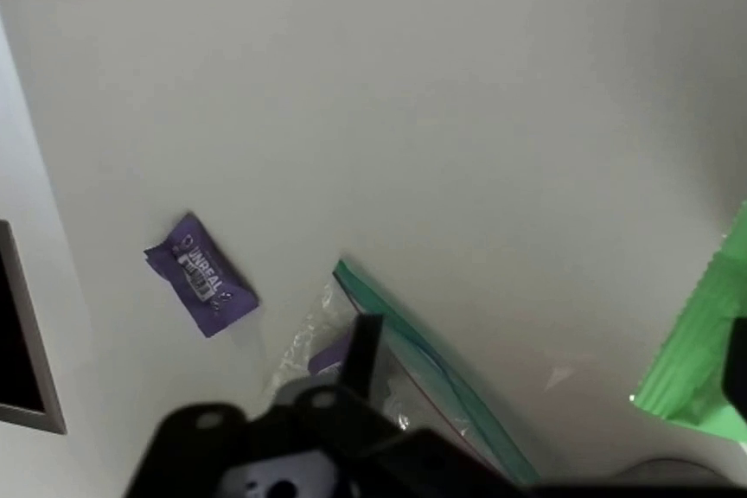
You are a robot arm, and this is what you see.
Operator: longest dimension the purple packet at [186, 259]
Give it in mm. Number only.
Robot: 70
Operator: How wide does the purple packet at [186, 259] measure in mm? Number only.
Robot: 39
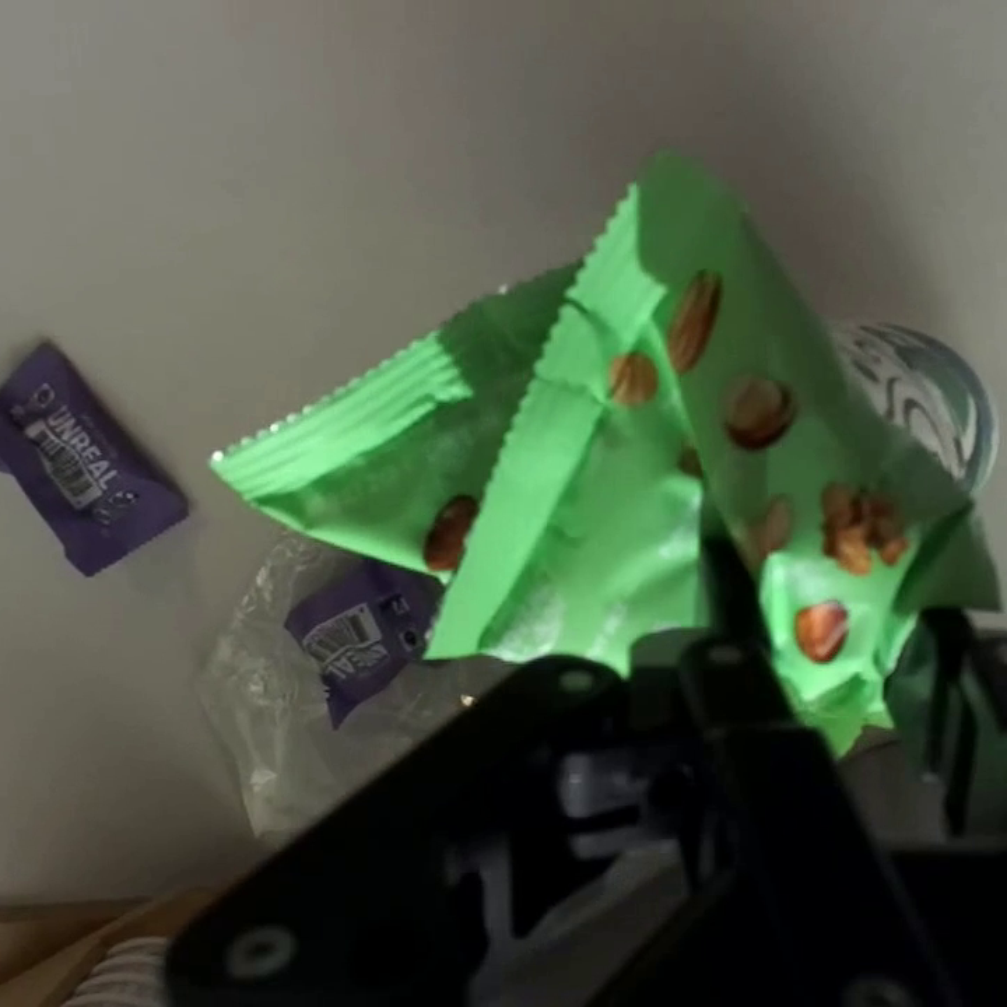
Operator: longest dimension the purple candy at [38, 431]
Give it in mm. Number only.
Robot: 70
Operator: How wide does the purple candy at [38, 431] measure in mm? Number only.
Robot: 39
